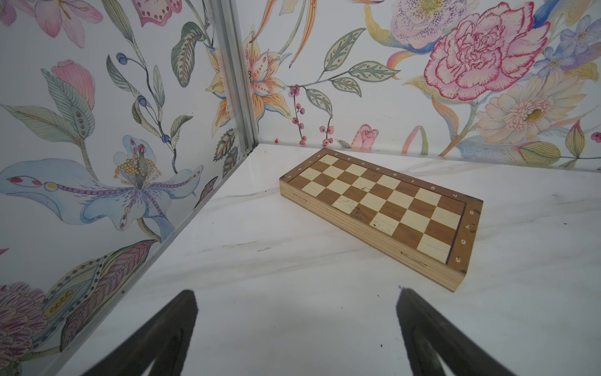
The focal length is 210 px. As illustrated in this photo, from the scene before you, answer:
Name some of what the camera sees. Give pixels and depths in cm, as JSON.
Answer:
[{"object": "back wall", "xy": [423, 82], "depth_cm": 38.5}, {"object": "chequered board", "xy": [380, 208], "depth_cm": 25.9}, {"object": "metal post", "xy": [233, 74], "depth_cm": 44.3}, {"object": "side wall", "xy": [97, 130], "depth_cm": 24.3}, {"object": "white marbled worktop", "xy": [260, 267], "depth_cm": 24.0}]

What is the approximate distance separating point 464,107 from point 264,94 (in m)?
0.40

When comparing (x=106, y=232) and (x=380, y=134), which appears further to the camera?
(x=380, y=134)

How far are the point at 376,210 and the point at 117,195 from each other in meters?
0.33

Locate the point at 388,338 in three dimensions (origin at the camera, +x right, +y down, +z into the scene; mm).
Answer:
(78, 124, 180)

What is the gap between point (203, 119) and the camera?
39.9 centimetres

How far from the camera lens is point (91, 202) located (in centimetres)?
24.5

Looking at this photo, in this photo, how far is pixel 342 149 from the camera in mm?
491

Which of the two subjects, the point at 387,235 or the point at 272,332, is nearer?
the point at 272,332

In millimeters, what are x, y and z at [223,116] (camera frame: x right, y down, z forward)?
(-159, -133, 451)

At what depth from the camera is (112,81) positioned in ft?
0.82

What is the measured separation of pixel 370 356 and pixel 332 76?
0.41 metres

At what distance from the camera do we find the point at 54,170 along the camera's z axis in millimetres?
212

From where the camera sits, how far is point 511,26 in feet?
1.05

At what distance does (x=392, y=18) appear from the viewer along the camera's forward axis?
0.35 meters

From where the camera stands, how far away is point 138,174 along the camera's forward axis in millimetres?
293

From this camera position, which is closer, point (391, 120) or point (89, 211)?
point (89, 211)

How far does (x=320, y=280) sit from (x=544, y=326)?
194 millimetres
